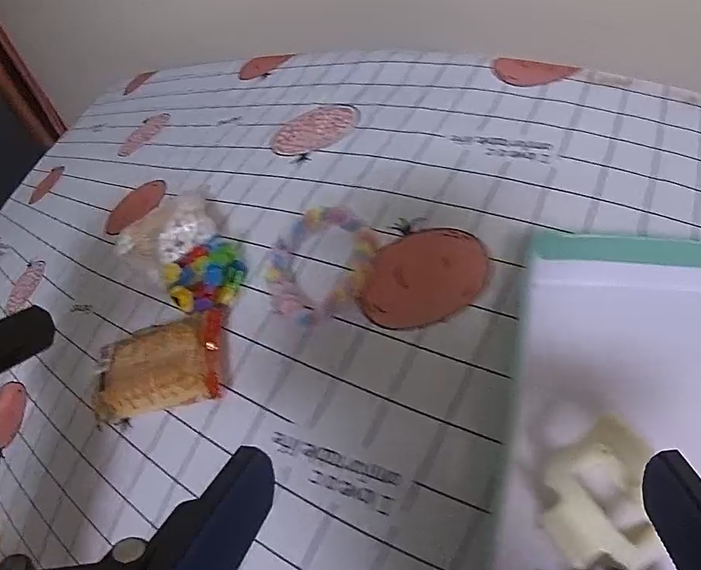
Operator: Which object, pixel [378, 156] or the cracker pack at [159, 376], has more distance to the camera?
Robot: pixel [378, 156]
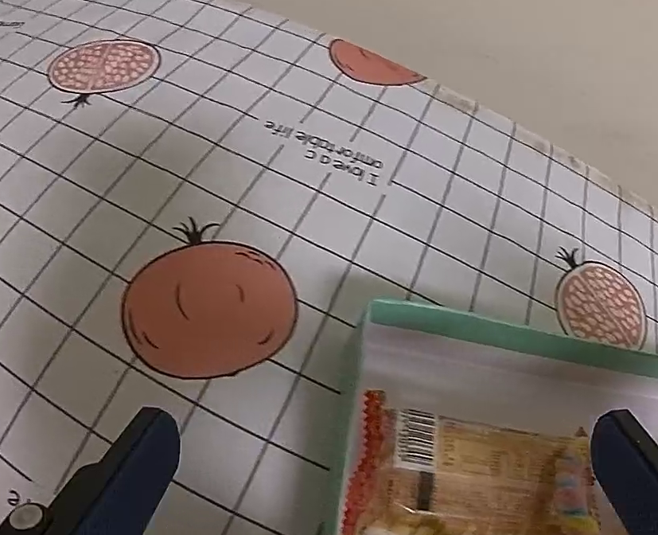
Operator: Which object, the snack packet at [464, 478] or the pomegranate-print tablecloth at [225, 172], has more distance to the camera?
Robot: pomegranate-print tablecloth
